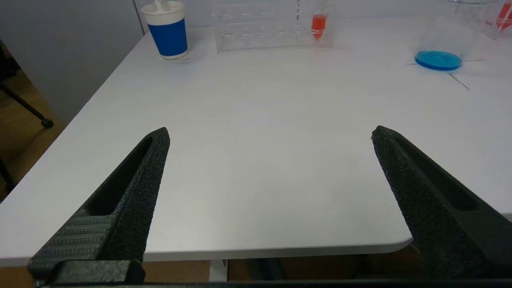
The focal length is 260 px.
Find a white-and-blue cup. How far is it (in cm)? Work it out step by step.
Position in the image: (164, 13)
Opposite edges: (149, 30), (185, 27)
Size in pixels = √((185 - 149)² + (30 - 27)²) = 36 px
Actual size ≈ 6.6 cm
Depth = focal length × actual size / size in pixels = 260 × 6.6 / 36 = 47.7 cm
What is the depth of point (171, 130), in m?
0.35
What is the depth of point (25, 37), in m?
0.73
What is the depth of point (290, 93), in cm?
40.4
